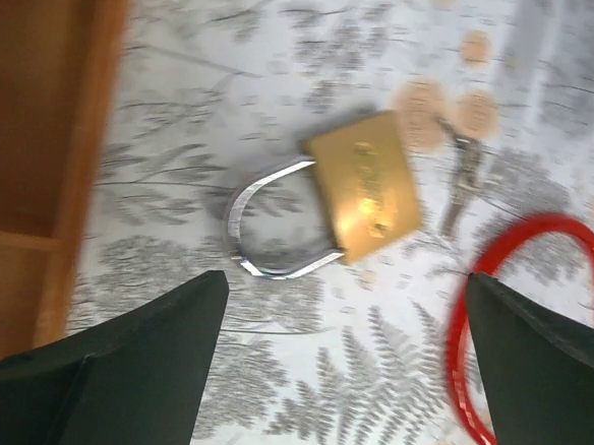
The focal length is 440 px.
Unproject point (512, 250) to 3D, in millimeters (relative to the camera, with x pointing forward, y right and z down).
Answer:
(268, 140, 18)

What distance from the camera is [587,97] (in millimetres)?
282

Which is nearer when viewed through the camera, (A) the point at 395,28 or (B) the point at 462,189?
(A) the point at 395,28

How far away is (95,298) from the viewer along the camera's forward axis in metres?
0.20

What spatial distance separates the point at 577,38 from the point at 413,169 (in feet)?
0.51

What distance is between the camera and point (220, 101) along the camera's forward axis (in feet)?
0.65

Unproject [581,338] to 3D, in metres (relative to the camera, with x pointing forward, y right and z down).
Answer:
(0.082, 0.058, 0.024)

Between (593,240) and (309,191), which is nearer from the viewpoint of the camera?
(309,191)

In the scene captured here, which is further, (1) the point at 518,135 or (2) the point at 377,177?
(1) the point at 518,135

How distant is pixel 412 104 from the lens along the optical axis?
0.23 metres

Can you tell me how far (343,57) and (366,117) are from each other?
0.104 ft

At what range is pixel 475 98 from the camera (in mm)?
248

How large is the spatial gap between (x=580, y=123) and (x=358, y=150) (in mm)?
189

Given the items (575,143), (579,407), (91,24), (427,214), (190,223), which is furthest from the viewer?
(575,143)

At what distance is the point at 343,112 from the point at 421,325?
13.7 centimetres

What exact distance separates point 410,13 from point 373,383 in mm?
209

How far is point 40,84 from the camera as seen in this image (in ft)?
0.57

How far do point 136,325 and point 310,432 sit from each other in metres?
0.18

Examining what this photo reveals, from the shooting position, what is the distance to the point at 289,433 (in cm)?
24.1

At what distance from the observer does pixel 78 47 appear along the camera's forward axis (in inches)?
6.89

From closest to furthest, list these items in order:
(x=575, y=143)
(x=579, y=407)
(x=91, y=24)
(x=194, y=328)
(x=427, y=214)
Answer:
(x=579, y=407), (x=194, y=328), (x=91, y=24), (x=427, y=214), (x=575, y=143)

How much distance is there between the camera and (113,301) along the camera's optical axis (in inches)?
7.77

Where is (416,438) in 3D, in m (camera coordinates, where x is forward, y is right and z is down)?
(0.277, 0.079, 0.142)
